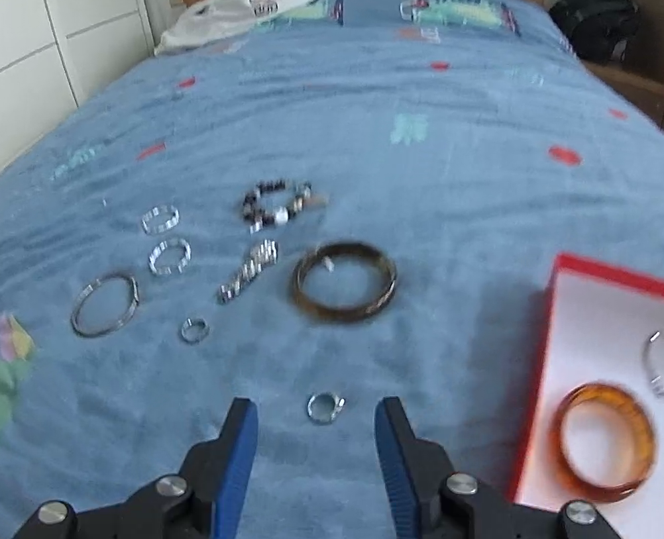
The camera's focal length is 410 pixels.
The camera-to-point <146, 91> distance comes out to 0.810m.
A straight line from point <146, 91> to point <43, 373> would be 0.768m long.
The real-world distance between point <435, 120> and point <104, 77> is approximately 1.560m.
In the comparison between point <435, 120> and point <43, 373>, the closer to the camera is point <43, 373>.
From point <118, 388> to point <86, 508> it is 0.091m.
